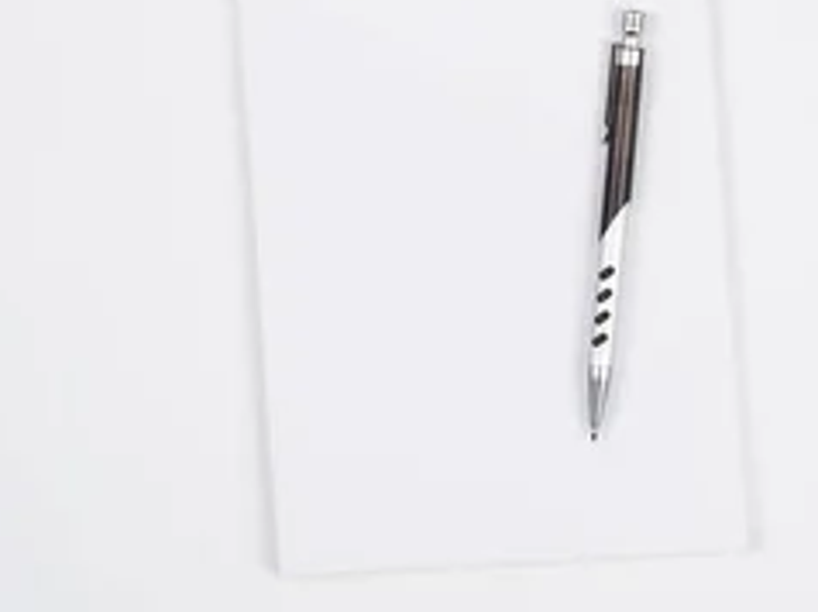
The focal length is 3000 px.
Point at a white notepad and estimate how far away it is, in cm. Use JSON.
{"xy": [482, 228], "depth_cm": 96.4}
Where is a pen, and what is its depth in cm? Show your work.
Location: (613, 211)
Opposite edges: (596, 438), (634, 12)
Size in the image = sqrt((634 - 596)**2 + (438 - 12)**2) = 428 px
Actual size ~ 13.6 cm
Depth = focal length * actual size / size in the image = 3000 * 13.6 / 428 = 95.3 cm
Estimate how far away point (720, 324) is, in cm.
96.1
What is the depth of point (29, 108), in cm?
97.6
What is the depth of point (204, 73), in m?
0.973
